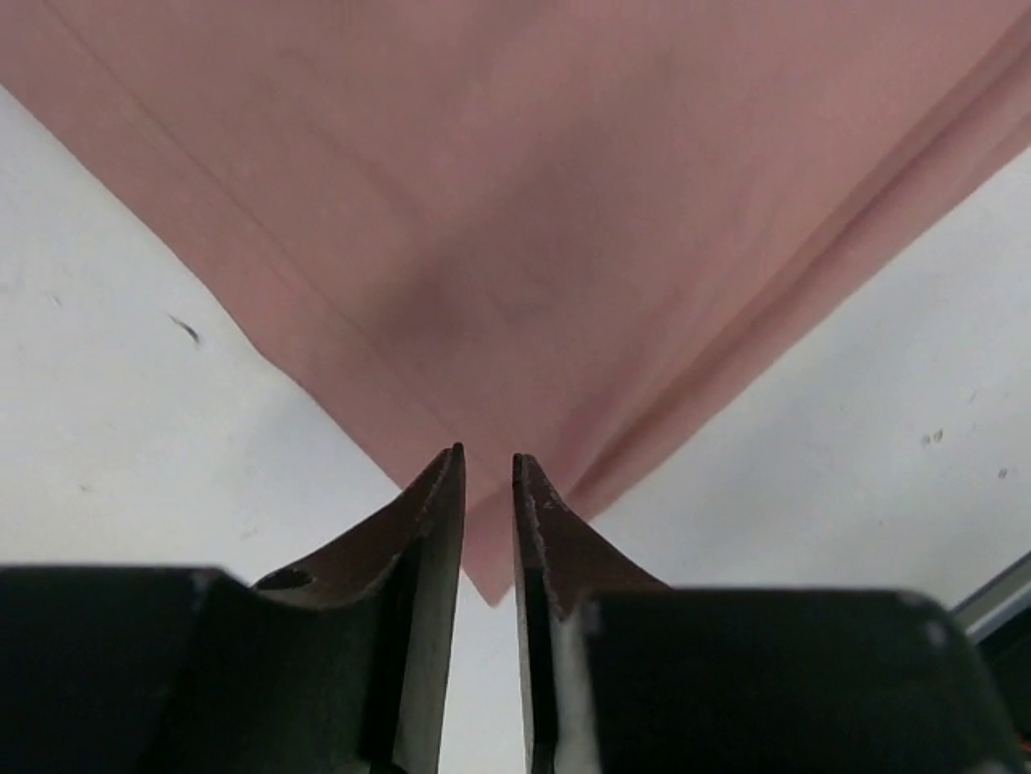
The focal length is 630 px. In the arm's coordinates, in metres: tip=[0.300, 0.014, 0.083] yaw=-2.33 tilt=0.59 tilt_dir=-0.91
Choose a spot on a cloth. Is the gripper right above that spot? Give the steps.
Cloth: pixel (535, 226)
Where the gripper would land: (476, 377)
Gap right in the picture ≈ 0.020 m
Gap up in the picture ≈ 0.051 m
Picture right, in the arm's axes = (cos(yaw), sin(yaw)) = (cos(-2.33), sin(-2.33)) = (-0.688, -0.725)
Picture up, in the arm's axes = (-sin(yaw), cos(yaw)) = (0.725, -0.688)
Move = gap right · picture right + gap up · picture up = 0.020 · (-0.688, -0.725) + 0.051 · (0.725, -0.688) = (0.023, -0.050) m
Target = tip + move = (0.300, 0.014) + (0.023, -0.050) = (0.323, -0.036) m
Distance to move = √(0.023² + (-0.050)²) = 0.055 m
Lined up (within 0.02 m)? 0.055 ≥ 0.02, so no
